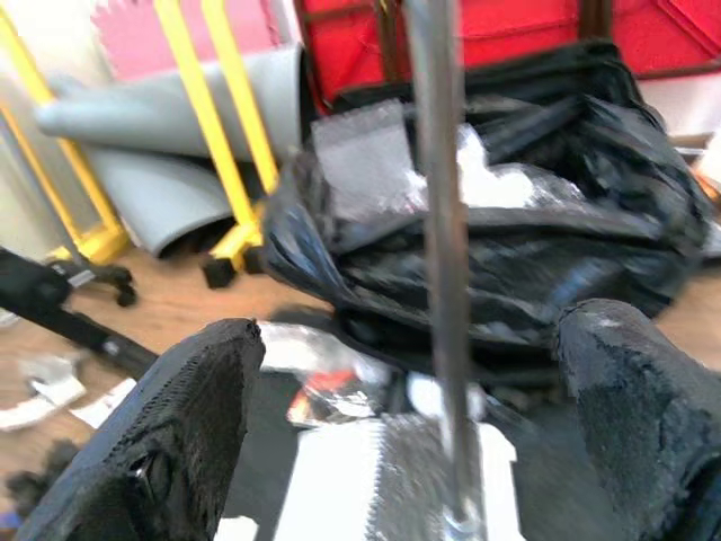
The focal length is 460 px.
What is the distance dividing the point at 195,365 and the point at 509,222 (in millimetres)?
437

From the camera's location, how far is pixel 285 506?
0.49 metres

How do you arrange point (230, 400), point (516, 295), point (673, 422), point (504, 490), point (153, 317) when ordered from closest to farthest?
point (673, 422), point (230, 400), point (504, 490), point (516, 295), point (153, 317)

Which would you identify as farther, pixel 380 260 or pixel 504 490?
pixel 380 260

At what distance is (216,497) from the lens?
79 mm

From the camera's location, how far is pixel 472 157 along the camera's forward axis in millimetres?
614

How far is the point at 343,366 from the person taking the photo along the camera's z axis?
63.3 centimetres

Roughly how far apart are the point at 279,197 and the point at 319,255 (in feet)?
0.39

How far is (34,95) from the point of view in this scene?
1058mm

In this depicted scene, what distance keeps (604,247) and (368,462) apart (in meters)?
0.34

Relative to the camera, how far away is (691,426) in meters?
0.06

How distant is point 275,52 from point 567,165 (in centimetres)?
70.8

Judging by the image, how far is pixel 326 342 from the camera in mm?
687

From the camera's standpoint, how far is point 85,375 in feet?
2.66

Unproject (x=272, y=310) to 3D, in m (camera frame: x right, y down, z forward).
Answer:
(-0.167, 0.084, 0.856)

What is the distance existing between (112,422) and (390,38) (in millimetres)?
1027

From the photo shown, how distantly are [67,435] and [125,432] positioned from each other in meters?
0.80

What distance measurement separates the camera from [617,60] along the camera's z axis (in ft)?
2.09

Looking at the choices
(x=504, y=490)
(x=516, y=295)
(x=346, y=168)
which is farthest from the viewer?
(x=346, y=168)

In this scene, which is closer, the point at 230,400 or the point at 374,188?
the point at 230,400

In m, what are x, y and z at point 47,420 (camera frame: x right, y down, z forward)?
(-0.504, 0.249, 0.733)

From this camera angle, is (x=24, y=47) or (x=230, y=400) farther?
(x=24, y=47)

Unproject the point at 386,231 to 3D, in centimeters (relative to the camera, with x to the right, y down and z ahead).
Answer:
(2.9, -3.9, 51.8)
